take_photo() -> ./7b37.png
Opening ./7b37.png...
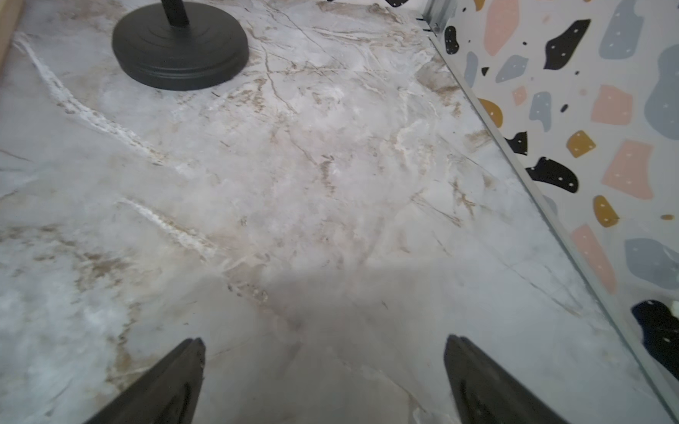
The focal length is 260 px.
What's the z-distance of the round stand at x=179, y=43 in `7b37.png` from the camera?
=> The depth is 0.203 m.
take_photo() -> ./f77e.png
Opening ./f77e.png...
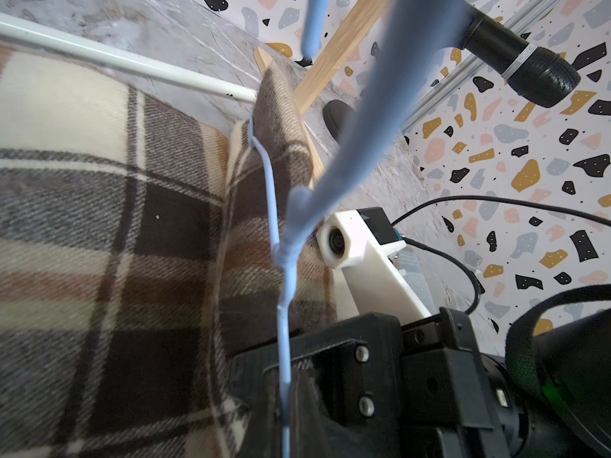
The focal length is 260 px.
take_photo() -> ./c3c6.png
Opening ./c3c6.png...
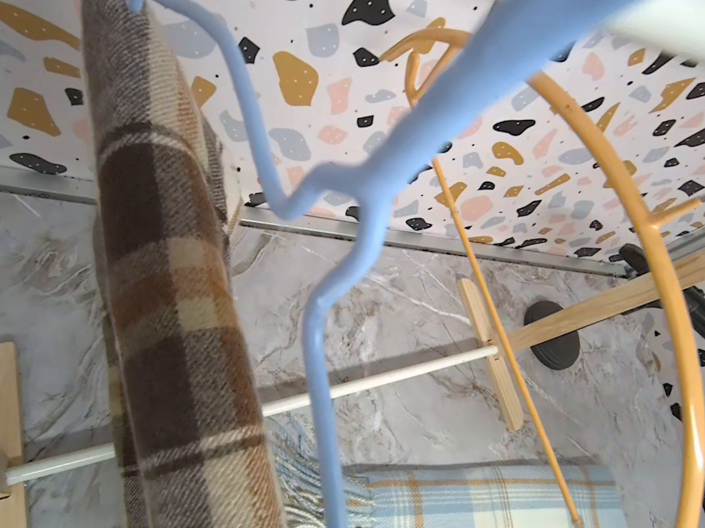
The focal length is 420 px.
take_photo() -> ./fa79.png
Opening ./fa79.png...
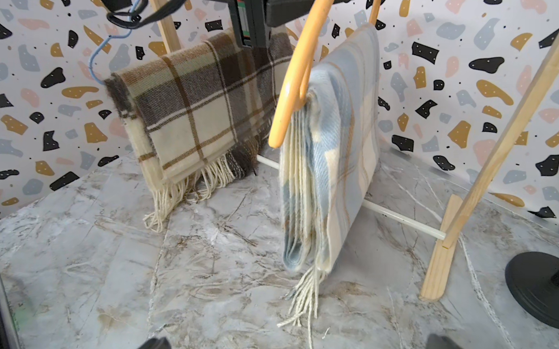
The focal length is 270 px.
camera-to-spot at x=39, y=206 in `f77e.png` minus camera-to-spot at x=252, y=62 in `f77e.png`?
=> Something like -0.266 m.
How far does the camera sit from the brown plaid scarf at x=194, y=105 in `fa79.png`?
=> About 0.481 m from the camera.
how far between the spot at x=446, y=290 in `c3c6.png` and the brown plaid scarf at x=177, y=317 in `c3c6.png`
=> Estimated: 0.522 m.
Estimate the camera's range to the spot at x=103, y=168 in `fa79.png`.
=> Maybe 0.679 m.
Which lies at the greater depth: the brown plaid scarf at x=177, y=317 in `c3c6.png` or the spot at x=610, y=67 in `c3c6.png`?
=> The spot at x=610, y=67 in `c3c6.png` is further.
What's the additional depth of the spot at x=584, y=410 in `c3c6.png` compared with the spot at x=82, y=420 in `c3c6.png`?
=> Depth difference is 0.286 m.
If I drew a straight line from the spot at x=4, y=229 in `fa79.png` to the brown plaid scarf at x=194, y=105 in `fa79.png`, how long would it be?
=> Straight line: 0.457 m.
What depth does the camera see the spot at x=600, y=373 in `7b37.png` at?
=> It's about 0.157 m away.
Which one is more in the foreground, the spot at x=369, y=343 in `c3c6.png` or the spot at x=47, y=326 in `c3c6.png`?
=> Looks like the spot at x=47, y=326 in `c3c6.png`.
